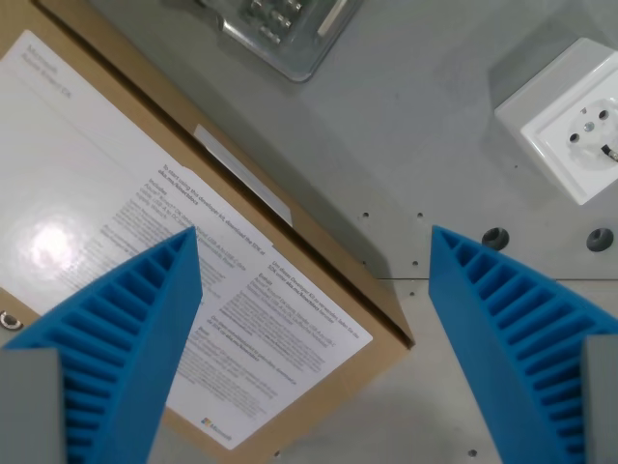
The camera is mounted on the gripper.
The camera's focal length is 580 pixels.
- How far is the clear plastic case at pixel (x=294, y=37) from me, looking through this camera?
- 32.3 cm
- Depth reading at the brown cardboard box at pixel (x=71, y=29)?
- 28.4 cm
